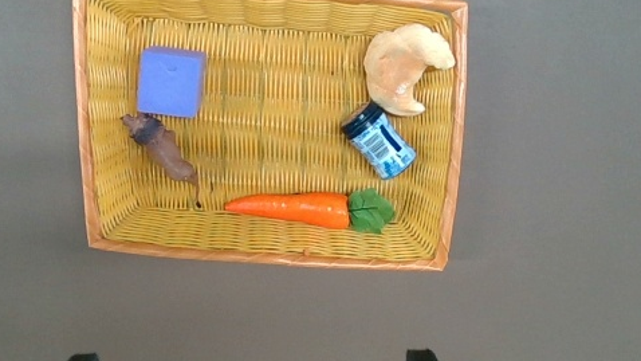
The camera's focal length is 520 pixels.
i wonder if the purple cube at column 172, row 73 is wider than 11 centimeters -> nope
